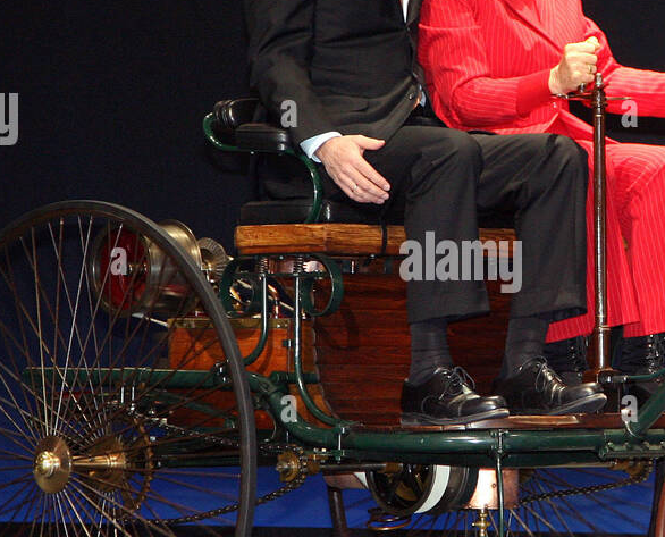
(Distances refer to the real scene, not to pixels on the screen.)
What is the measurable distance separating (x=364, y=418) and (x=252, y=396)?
0.22m

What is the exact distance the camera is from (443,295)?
3.76 metres

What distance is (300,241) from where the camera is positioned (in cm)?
389

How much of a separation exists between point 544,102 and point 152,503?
10.5ft

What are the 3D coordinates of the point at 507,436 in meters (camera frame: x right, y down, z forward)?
(0.30, 0.29, 3.64)

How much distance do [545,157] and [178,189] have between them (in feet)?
9.10

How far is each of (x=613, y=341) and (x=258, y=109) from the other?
0.83 m

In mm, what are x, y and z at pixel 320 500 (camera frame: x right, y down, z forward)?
(-36, 696, 6305)

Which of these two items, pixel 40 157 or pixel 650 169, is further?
pixel 40 157

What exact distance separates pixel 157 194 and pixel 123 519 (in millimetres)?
2473

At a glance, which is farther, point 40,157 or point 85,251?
point 40,157

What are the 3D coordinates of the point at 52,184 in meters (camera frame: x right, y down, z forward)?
(-0.86, -0.26, 6.53)

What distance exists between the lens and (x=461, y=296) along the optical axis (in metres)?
3.76

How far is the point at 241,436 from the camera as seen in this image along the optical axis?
367 cm

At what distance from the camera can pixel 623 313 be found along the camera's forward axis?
13.1 feet

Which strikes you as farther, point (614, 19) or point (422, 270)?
point (614, 19)

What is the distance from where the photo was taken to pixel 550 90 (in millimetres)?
3905

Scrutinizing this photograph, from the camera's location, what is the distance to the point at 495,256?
3.94 meters

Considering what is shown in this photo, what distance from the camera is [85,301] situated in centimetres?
654

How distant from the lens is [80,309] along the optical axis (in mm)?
6381

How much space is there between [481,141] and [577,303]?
0.35 m
